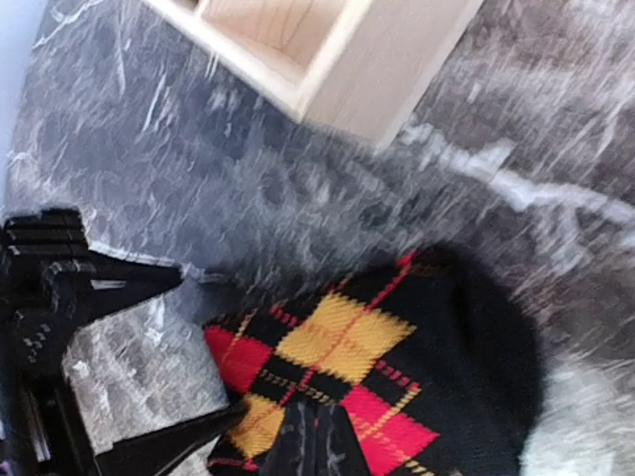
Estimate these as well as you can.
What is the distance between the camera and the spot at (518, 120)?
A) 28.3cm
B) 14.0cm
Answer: B
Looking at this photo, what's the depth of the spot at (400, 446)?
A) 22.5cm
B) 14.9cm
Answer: B
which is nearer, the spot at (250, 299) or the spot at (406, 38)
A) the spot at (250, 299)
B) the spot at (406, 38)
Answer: B
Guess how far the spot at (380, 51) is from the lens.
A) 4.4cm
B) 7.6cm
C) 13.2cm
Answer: C
